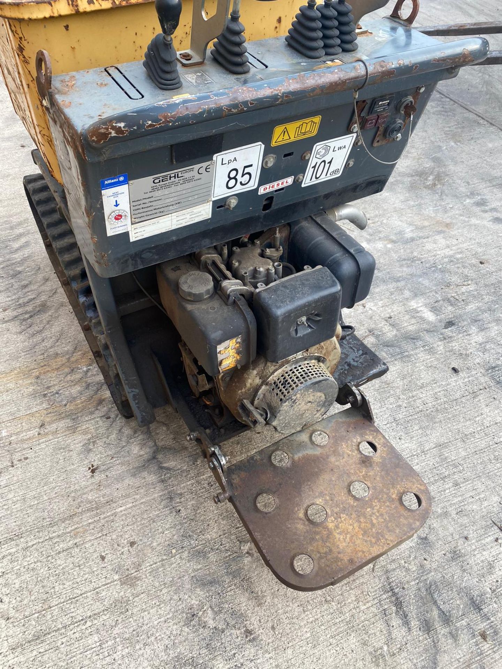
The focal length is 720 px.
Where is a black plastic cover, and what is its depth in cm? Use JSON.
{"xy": [296, 312], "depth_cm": 121.4}
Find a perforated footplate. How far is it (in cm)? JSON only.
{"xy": [327, 501], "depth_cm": 137.1}
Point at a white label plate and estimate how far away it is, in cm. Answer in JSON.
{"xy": [170, 200], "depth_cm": 114.4}
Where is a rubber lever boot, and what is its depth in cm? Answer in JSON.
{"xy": [232, 47], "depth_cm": 109.8}
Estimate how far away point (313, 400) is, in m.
1.31
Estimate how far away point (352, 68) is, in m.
1.14
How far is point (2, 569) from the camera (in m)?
1.39
